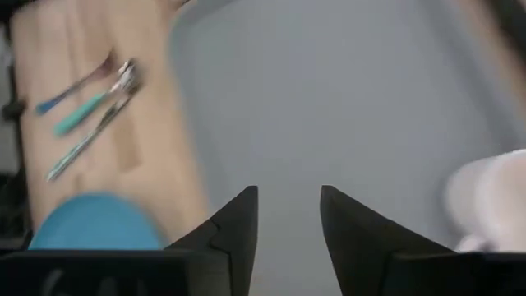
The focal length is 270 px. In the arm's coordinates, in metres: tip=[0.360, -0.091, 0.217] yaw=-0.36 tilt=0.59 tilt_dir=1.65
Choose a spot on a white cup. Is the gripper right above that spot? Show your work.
White cup: pixel (486, 185)
Going straight down, the gripper lands at: (322, 194)
Gap right in the picture ~ 0.138 m
Gap up in the picture ~ 0.007 m
Picture right, in the arm's axes = (cos(yaw), sin(yaw)) = (cos(-0.36), sin(-0.36)) = (0.936, -0.352)
Picture up, in the arm's axes = (-sin(yaw), cos(yaw)) = (0.352, 0.936)
Move = gap right * picture right + gap up * picture up = 0.138 * (0.936, -0.352) + 0.007 * (0.352, 0.936) = (0.132, -0.042) m
New position = tip + move = (0.360, -0.091) + (0.132, -0.042) = (0.492, -0.133) m
Distance to move = sqrt(0.132**2 + (-0.042)**2) = 0.139 m
Lined up (within 0.02 m)? 0.139 >= 0.02, so no
